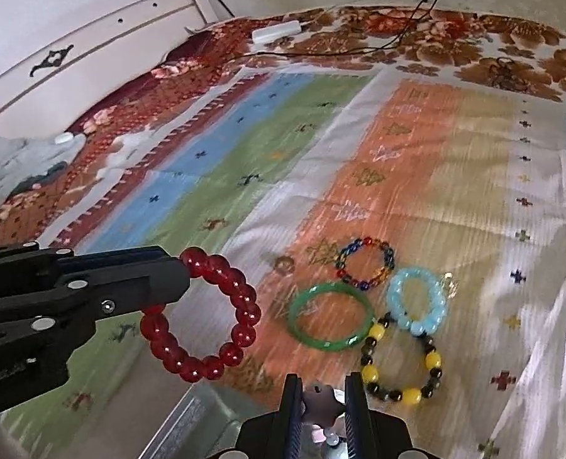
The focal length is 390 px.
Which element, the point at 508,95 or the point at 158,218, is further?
the point at 508,95

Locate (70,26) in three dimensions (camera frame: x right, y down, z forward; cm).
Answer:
(-61.6, -60.4, 87.5)

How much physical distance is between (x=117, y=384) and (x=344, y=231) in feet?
0.888

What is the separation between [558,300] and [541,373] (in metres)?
0.082

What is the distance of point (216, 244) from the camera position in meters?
0.420

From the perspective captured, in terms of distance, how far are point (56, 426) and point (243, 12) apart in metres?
1.319

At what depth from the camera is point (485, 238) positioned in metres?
0.353

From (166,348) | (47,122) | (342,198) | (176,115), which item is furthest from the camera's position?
(47,122)

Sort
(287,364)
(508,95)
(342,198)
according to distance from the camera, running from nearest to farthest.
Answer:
(287,364)
(342,198)
(508,95)

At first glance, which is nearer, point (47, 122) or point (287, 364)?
point (287, 364)

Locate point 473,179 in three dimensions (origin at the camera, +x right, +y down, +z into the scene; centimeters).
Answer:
(22.9, -6.9, 43.0)

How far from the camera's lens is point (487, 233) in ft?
1.171

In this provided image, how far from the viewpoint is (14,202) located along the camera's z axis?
2.057 feet

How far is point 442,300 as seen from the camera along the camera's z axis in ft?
1.017

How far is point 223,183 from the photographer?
1.686ft

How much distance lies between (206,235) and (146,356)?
0.527ft

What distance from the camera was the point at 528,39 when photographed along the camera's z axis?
28.28 inches

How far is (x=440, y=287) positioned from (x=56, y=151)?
0.783 meters

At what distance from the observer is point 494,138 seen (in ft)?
1.627

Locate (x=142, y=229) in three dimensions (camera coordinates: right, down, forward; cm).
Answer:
(-18.1, -0.5, 47.7)

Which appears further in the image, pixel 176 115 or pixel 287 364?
pixel 176 115

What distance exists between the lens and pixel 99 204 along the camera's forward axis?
561mm
